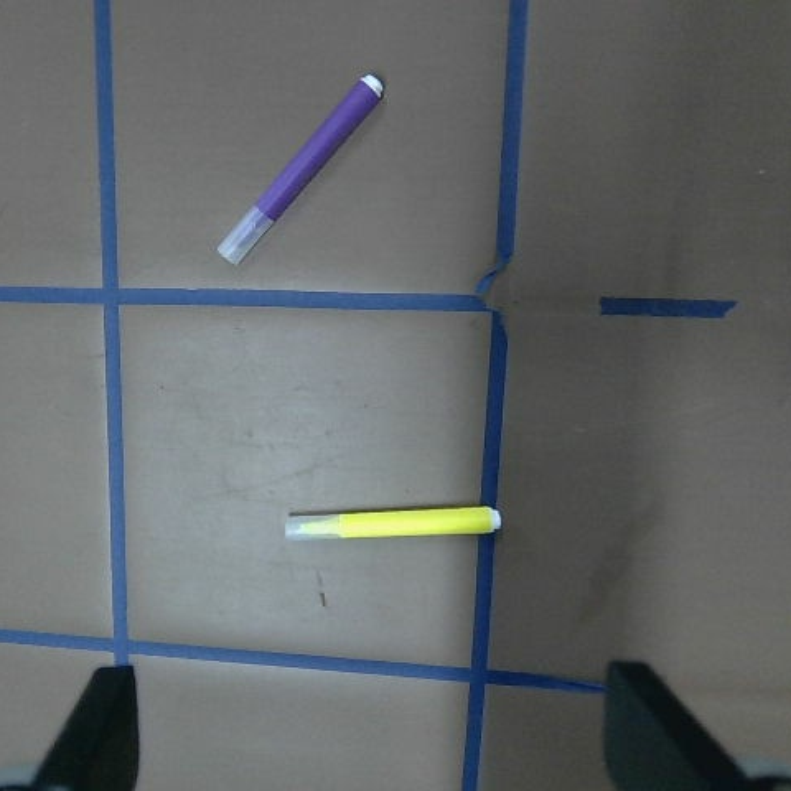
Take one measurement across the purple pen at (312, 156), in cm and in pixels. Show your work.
Actual span ~ 13.4 cm
Endpoints: (227, 257), (378, 79)
Apparent span = sqrt((378 - 227)**2 + (257 - 79)**2) = 233 px
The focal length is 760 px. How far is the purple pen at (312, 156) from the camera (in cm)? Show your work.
Distance = focal length * actual span / apparent span = 760 * 13.4 / 233 = 43.7 cm
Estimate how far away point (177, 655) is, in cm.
51.7
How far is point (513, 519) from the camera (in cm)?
46.9
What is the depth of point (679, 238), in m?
0.428
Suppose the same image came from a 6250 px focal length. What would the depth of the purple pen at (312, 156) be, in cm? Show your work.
Distance = focal length * actual span / apparent span = 6250 * 13.4 / 233 = 359.4 cm
